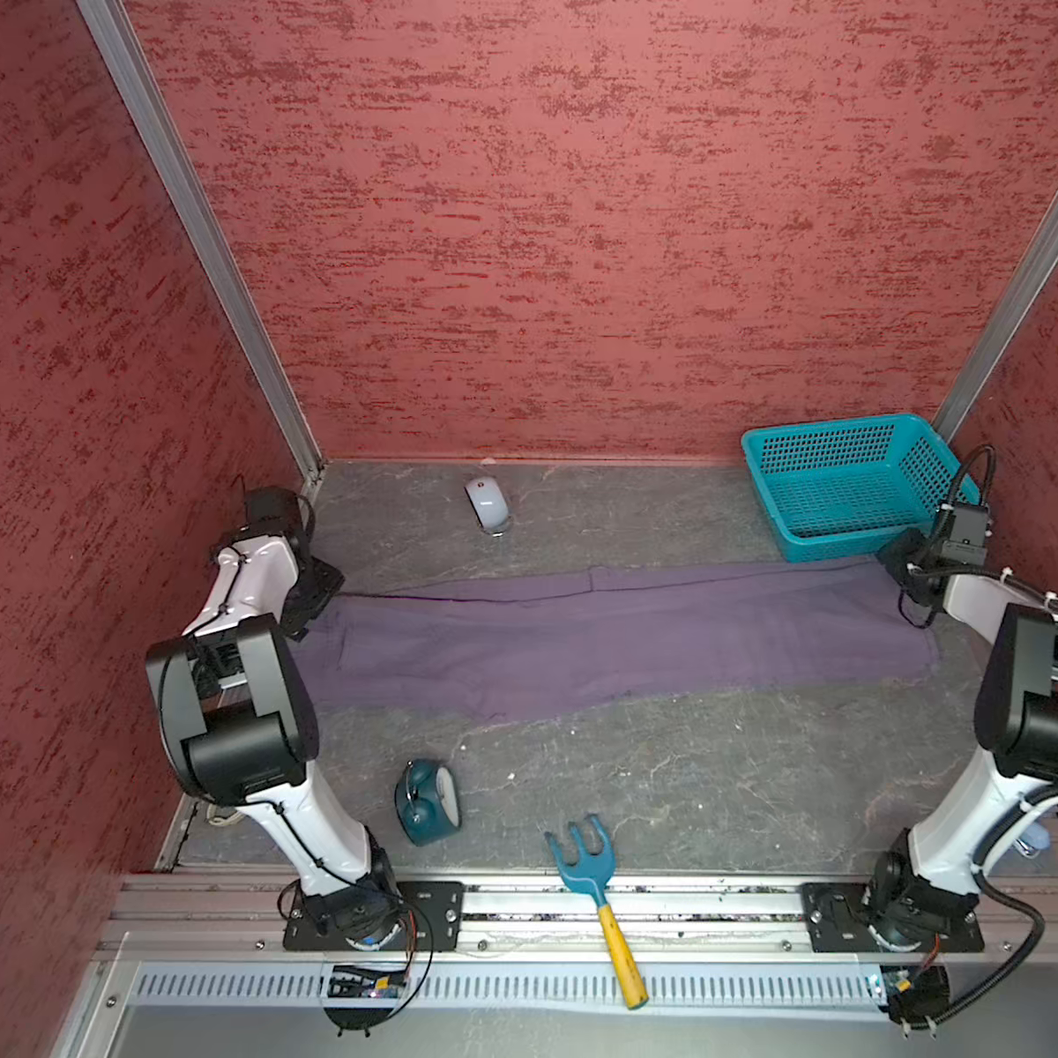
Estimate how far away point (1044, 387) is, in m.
0.956
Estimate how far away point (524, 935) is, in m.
0.744
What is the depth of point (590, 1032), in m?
0.694
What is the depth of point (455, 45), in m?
0.741
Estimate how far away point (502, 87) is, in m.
0.772
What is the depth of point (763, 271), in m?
0.961
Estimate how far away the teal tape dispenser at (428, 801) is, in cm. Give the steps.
Opposite edges: (428, 758), (428, 844)
Physical size ≈ 9.9 cm
Size in the image = 844 − 758 = 86 px
Focal length ≈ 640 px
Depth = focal length × physical size ÷ size in the image = 640 × 9.9 ÷ 86 = 73.7 cm
